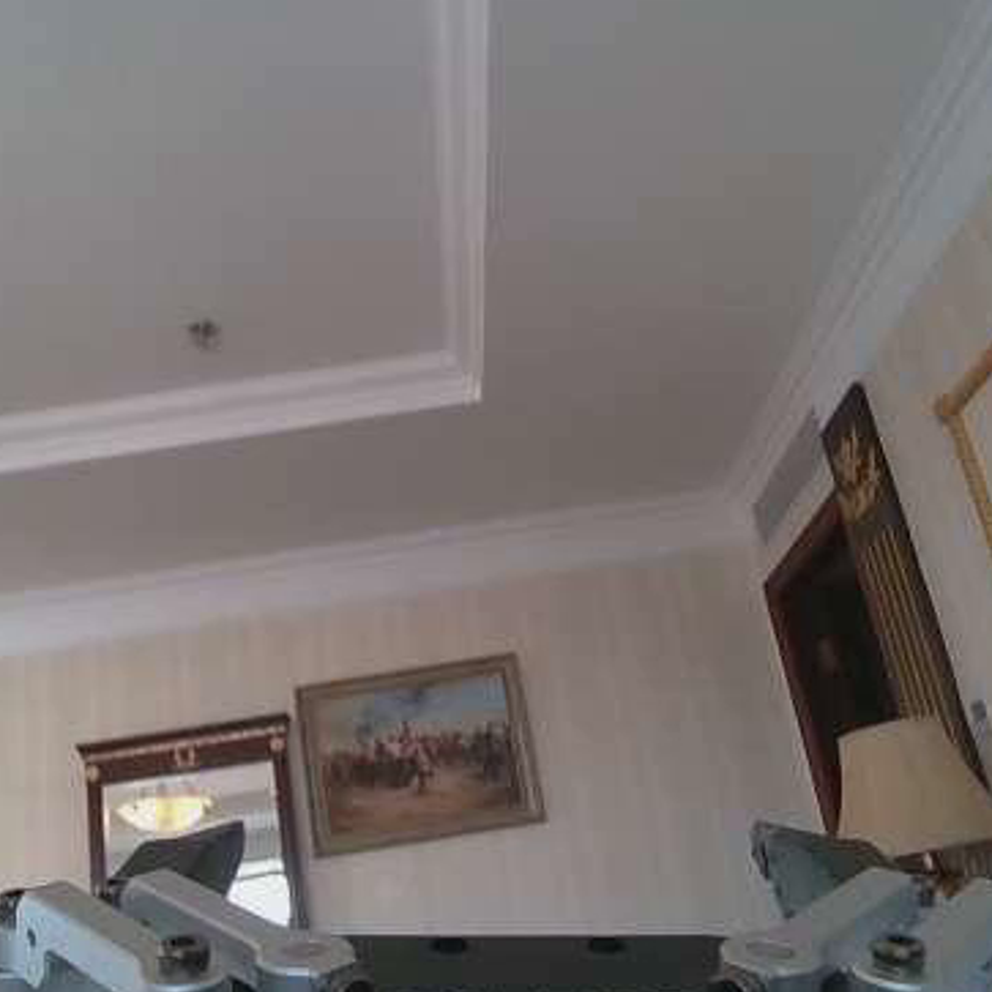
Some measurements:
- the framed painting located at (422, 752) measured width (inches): 30.6
